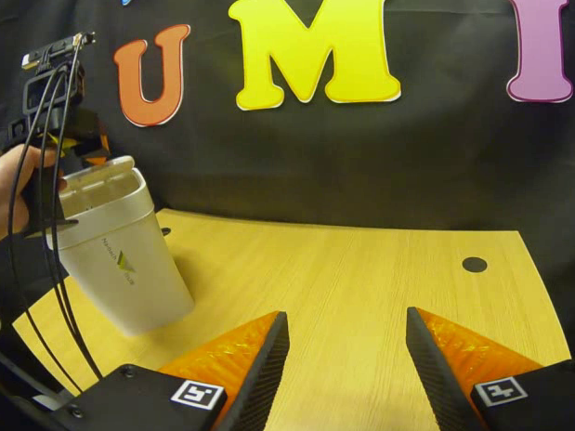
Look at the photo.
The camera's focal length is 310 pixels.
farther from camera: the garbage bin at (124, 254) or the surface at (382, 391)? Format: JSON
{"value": "garbage bin at (124, 254)"}
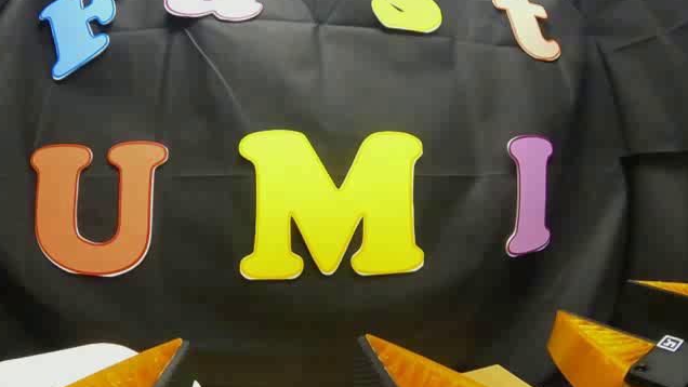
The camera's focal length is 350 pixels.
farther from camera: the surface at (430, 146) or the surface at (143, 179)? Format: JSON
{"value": "surface at (430, 146)"}
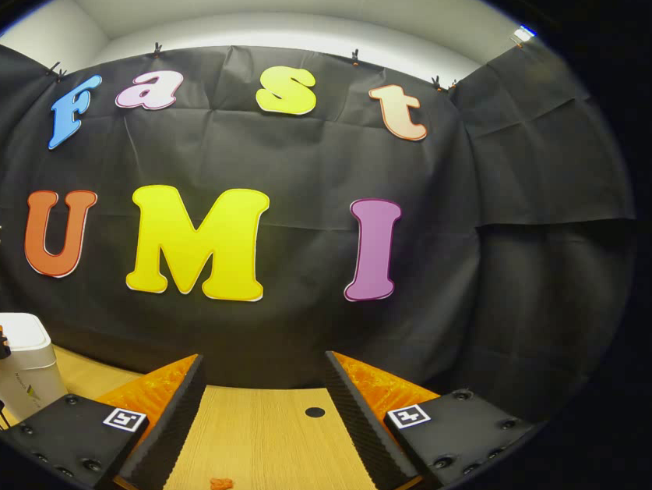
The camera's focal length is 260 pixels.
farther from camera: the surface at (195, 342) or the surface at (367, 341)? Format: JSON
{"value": "surface at (367, 341)"}
